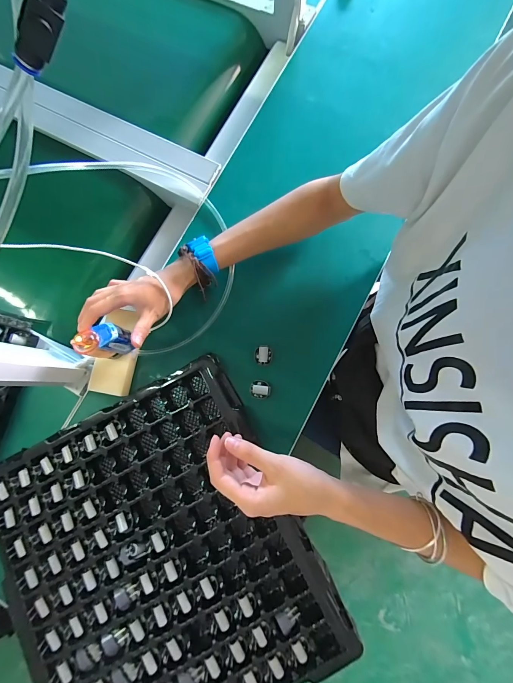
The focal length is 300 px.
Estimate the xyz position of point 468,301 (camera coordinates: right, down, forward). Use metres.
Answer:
(0.155, -0.030, 0.232)

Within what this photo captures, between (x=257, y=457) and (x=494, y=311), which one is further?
(x=257, y=457)

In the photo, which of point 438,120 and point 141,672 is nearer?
point 438,120

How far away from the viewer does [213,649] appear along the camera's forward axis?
36.9 cm

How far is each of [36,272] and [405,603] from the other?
1.471 meters

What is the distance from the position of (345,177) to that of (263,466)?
328 millimetres

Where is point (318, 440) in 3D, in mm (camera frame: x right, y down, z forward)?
(112, 181, 575)

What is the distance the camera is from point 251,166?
1.615ft

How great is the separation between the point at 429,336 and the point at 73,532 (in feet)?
1.536

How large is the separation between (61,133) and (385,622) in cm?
162.1

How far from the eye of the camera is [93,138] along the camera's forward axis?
1.615ft

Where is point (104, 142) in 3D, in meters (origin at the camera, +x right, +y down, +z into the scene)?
(-0.263, -0.345, 0.491)

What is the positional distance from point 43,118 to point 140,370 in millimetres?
488

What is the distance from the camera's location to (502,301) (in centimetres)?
21.0

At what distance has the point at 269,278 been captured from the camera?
454 millimetres

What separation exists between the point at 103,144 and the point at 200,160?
0.177 meters

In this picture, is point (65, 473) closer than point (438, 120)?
No

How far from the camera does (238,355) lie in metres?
0.452

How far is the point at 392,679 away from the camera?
1.096 m

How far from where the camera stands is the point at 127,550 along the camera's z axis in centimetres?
38.0

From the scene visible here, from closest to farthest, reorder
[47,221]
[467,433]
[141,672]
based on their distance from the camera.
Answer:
[467,433] < [141,672] < [47,221]

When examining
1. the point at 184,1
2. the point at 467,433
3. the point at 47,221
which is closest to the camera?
the point at 467,433

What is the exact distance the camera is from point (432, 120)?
0.813 feet
